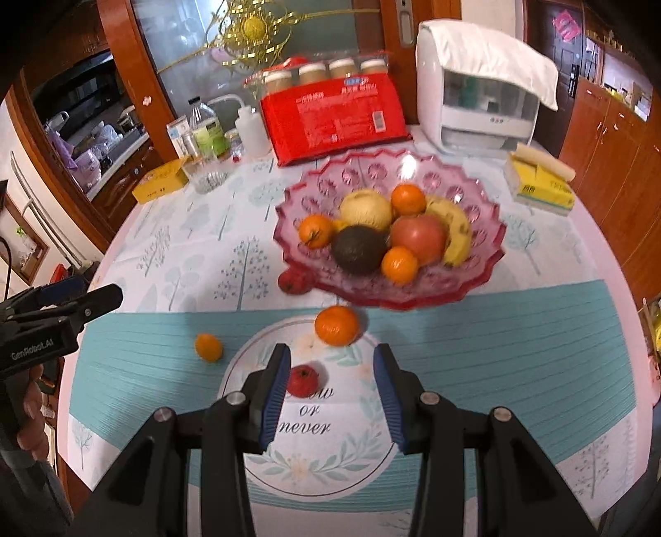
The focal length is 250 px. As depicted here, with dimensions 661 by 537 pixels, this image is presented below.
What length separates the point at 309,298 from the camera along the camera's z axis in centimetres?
30.5

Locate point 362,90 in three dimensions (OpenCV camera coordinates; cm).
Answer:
(6.1, -38.1, 38.6)

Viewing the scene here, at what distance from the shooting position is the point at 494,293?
0.885 ft

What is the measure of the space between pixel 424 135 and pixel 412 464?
629 millimetres

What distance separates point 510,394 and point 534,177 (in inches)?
14.37

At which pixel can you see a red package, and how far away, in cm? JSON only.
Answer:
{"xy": [334, 118], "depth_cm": 41.3}

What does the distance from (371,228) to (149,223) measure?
1.730 feet

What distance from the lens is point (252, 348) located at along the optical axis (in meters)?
0.28

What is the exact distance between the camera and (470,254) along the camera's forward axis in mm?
255

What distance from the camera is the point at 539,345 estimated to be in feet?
0.73

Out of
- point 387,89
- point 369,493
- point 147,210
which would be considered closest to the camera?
point 369,493

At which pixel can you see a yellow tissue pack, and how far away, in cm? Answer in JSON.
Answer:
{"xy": [537, 186], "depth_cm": 30.3}

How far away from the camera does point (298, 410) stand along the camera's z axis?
234 mm

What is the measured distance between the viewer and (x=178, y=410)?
242 mm

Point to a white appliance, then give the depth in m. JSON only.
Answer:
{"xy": [475, 99], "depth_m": 0.325}

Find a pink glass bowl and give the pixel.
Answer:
[475,264]

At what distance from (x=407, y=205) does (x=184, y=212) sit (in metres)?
0.45

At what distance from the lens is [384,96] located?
0.40 m

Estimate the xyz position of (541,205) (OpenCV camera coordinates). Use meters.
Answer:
(0.388, -0.144, 0.328)

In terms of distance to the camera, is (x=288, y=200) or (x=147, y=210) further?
(x=147, y=210)

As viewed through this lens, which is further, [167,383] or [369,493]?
[167,383]

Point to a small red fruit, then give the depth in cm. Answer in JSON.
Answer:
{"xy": [302, 381], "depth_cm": 22.4}
